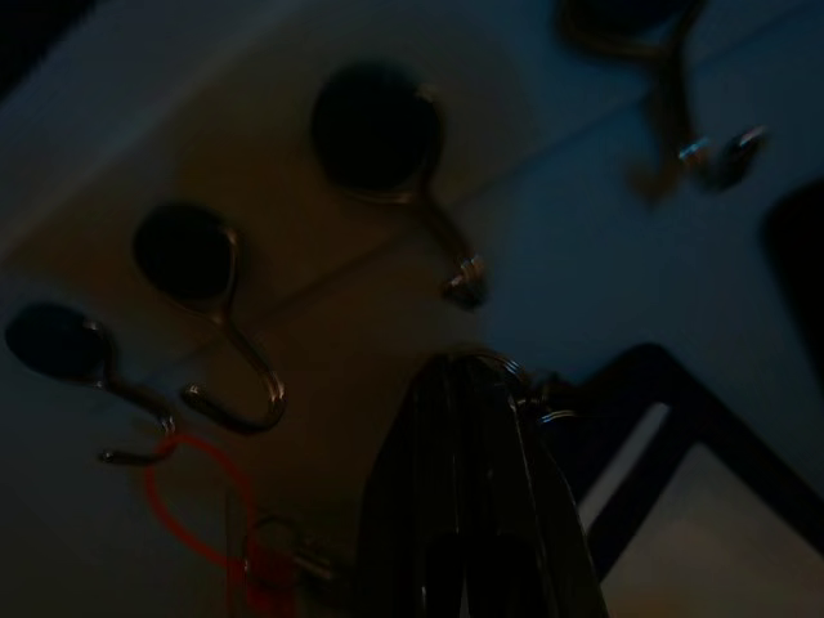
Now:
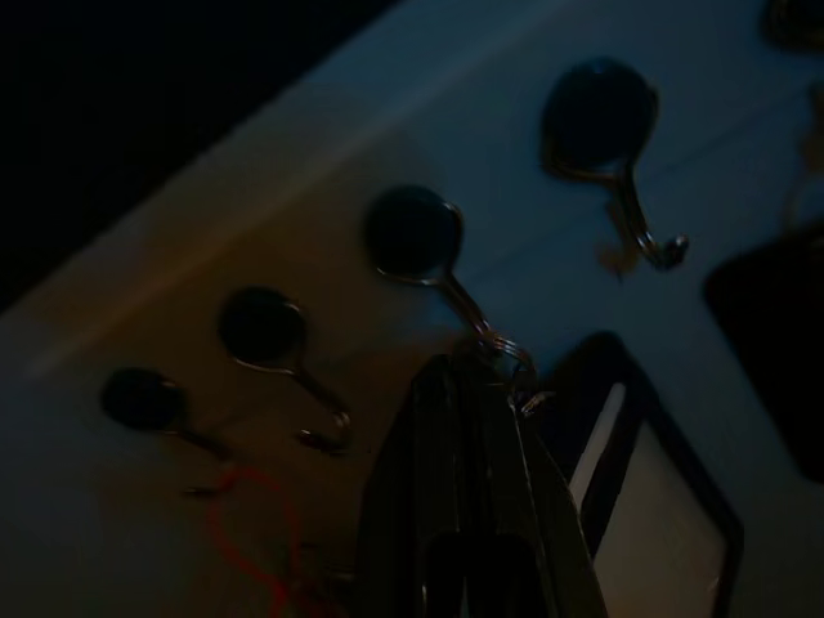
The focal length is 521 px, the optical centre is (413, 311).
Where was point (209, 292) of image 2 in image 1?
[120, 208]
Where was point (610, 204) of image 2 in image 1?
[647, 98]
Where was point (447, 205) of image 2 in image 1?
[421, 93]
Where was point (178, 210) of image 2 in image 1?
[66, 93]
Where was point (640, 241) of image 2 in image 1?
[681, 156]
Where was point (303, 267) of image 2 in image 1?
[235, 177]
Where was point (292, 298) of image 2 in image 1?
[226, 218]
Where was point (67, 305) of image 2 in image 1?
out of view
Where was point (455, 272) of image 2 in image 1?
[433, 190]
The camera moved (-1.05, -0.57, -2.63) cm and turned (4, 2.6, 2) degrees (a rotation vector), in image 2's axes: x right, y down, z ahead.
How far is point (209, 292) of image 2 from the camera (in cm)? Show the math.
Match in image 1: (120, 208)
Lens distortion: small
With the camera's turn undone = (120, 208) rotated by (-4, -2.6, -2) degrees = (89, 254)
Shift in x = 89 − 209 = -120 px
Pixels from centre = 89 − 413 = -324 px
Depth = (focal length × move right − pixels from centre × move ahead) ÷ shift = (521 × (-1.05) − (-324) × (-2.63)) ÷ (-120) = (-547.05 − 852.12) ÷ (-120) = -1399.17 ÷ (-120) = 11.7 cm
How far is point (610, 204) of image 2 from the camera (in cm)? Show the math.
Match in image 1: (647, 98)
Lens distortion: small
With the camera's turn undone = (647, 98) rotated by (-4, -2.6, -2) degrees = (607, 136)
Shift in y = 136 − 204 = -68 px
Pixels from centre = 136 − 311 = -175 px
Depth = (focal length × move down − pixels from centre × move ahead) ÷ shift = (521 × (-0.57) − (-175) × (-2.63)) ÷ (-68) = (-296.97 − 460.25) ÷ (-68) = -757.22 ÷ (-68) = 11.1 cm
